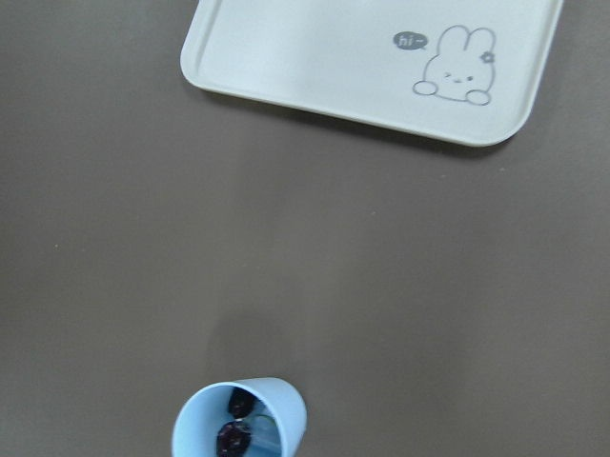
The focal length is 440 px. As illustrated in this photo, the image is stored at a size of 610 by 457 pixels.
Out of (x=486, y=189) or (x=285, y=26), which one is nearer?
(x=486, y=189)

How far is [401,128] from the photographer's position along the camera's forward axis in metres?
0.35

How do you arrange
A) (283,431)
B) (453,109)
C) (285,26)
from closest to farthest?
(283,431) → (453,109) → (285,26)

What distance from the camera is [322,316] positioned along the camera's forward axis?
0.35 m

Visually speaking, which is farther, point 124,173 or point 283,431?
point 124,173

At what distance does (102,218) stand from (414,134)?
299 mm

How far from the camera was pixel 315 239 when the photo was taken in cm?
36.3

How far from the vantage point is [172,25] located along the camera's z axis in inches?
17.28

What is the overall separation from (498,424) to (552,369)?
5.3 cm

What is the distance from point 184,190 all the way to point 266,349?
0.531 feet

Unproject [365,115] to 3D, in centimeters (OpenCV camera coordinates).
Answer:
(4.9, -9.2, 36.3)

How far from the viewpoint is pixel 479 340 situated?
31.7cm

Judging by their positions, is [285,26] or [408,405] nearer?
[408,405]

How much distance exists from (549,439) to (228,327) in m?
0.25

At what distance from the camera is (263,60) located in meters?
0.40

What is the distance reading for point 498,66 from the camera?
34.3 centimetres

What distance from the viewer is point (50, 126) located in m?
0.46

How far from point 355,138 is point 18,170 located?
0.36m

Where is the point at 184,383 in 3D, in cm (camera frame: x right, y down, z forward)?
(-10.3, 13.3, 37.4)

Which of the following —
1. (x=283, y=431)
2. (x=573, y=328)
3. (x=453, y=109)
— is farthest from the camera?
(x=453, y=109)

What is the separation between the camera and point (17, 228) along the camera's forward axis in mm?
452

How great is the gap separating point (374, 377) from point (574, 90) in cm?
26.1

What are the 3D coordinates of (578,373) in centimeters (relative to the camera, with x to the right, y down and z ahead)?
(18.4, 9.9, 29.7)
